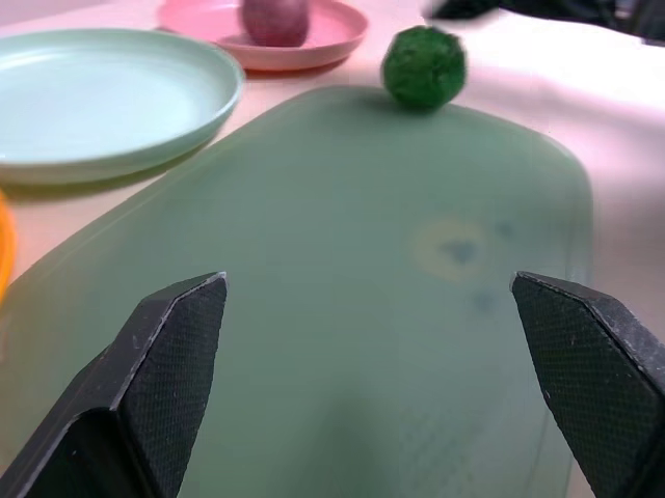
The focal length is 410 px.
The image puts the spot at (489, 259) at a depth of 20.0 cm.
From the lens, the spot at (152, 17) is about 42.8 cm away.
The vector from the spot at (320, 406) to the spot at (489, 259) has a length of 11.2 cm.
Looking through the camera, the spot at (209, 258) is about 18.5 cm away.
